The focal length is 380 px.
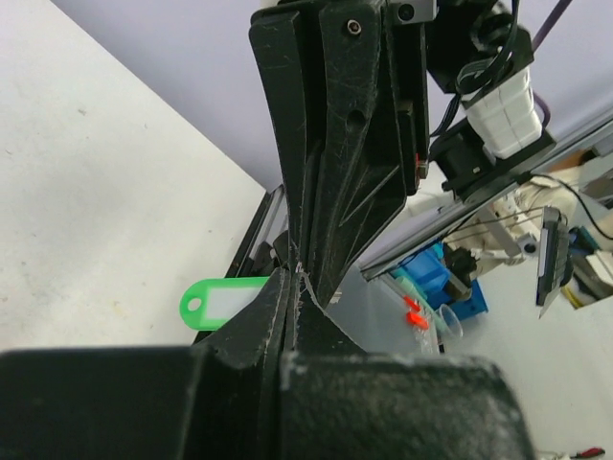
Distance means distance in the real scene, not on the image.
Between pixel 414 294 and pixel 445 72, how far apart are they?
0.884m

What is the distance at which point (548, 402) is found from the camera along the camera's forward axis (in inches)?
83.78

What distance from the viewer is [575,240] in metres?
2.700

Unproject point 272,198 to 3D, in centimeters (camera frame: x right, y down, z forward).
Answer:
(-6.9, -7.6, 81.4)

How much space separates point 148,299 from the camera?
0.474 meters

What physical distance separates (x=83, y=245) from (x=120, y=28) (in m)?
0.477

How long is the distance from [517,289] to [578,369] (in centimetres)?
69.5

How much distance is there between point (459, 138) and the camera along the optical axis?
471 mm

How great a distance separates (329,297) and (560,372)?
262.3cm

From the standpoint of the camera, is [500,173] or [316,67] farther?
[500,173]

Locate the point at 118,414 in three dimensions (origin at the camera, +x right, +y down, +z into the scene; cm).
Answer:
(-1.5, 1.5, 3.0)

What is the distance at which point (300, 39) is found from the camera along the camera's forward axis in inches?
5.91

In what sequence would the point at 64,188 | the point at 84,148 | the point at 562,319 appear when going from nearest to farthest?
the point at 64,188 → the point at 84,148 → the point at 562,319

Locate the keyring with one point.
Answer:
[222, 303]

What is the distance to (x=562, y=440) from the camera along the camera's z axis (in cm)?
197.2

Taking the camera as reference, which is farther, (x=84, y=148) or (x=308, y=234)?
(x=84, y=148)

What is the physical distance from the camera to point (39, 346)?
36.4 cm

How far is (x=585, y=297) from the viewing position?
2355mm
